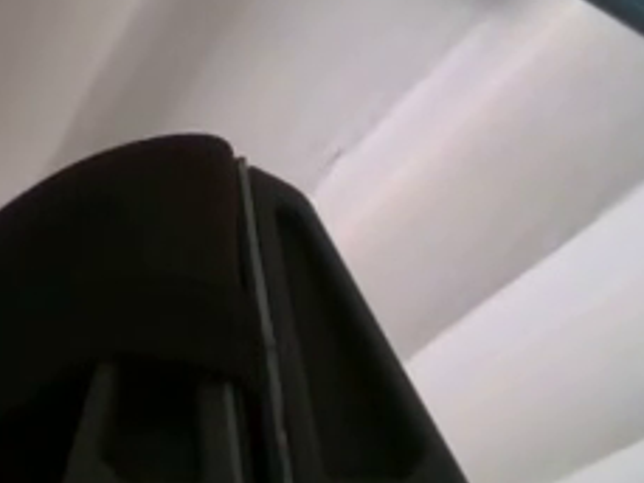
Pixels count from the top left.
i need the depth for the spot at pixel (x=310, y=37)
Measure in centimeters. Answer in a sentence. Seen from the camera, the spot at pixel (x=310, y=37) lies at a depth of 49.4 centimeters.
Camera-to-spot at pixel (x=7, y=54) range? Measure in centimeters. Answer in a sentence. Seen from the camera, the spot at pixel (x=7, y=54) lies at a depth of 52.0 centimeters.
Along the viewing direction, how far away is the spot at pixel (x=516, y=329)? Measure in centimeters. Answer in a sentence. Seen from the camera, the spot at pixel (x=516, y=329) lies at a depth of 64.9 centimeters.
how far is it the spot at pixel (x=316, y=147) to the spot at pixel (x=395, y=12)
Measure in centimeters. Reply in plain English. Straight-line distance, the spot at pixel (x=316, y=147) to the spot at pixel (x=395, y=12): 9.7 centimeters.
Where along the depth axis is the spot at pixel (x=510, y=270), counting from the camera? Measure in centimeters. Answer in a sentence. Relative to the camera, the spot at pixel (x=510, y=270) sits at a depth of 60.8 centimeters.
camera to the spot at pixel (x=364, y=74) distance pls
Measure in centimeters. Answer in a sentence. In camera coordinates, the spot at pixel (x=364, y=74) has a depth of 50.0 centimeters.
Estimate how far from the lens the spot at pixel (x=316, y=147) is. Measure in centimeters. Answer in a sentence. The estimated depth of the spot at pixel (x=316, y=147) from the camera is 53.9 centimeters.
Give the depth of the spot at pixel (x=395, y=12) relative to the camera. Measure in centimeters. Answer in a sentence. The distance from the camera to the spot at pixel (x=395, y=12) comes out to 47.4 centimeters.
